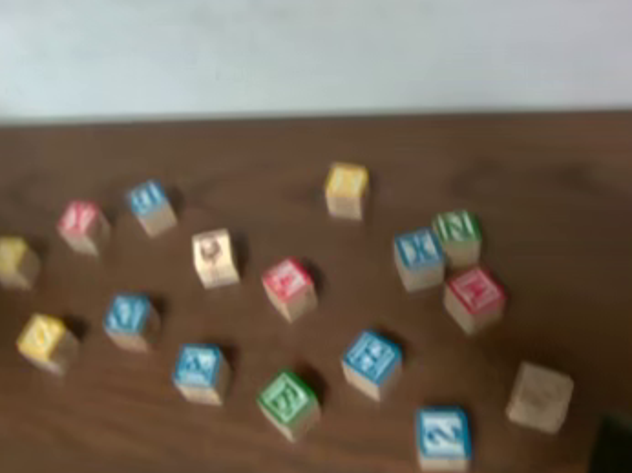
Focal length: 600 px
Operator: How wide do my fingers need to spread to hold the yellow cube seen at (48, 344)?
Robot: Side to side, the width of the yellow cube seen at (48, 344) is about 0.041 m.
